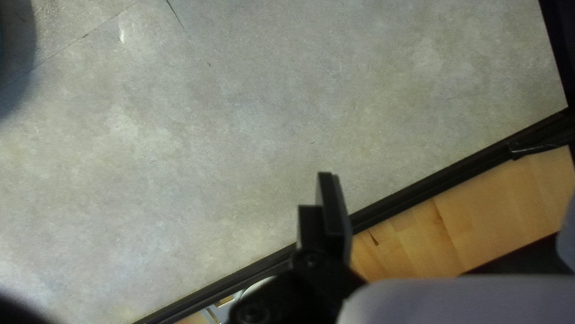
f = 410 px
Operator: Checking: how far is the spot at 176,299 from my camera right now?
Robot: 499 millimetres
Operator: how far between the spot at 149,244 and the spot at 31,170
Robot: 146 millimetres
Operator: If I'm looking through this camera, how far away is the spot at 545,290?
Robot: 78 millimetres
Operator: How far are the spot at 545,290 and the spot at 69,21 from each other?
Robot: 411 millimetres
